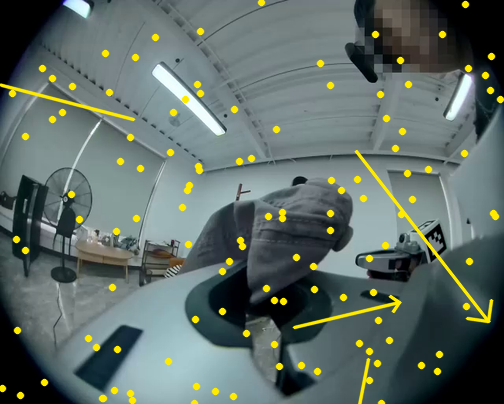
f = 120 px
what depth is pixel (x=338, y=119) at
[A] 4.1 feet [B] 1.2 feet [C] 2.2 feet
[A] 4.1 feet
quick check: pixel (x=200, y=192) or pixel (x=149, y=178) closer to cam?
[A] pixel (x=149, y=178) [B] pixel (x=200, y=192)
[A] pixel (x=149, y=178)
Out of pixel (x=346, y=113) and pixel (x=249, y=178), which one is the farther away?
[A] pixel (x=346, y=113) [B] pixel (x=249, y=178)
[B] pixel (x=249, y=178)
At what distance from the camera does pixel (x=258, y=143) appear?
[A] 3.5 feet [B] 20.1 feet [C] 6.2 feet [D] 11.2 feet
[C] 6.2 feet
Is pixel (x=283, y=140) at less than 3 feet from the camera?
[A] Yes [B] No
[B] No
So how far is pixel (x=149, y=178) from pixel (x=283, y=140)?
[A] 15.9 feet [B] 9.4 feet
[B] 9.4 feet
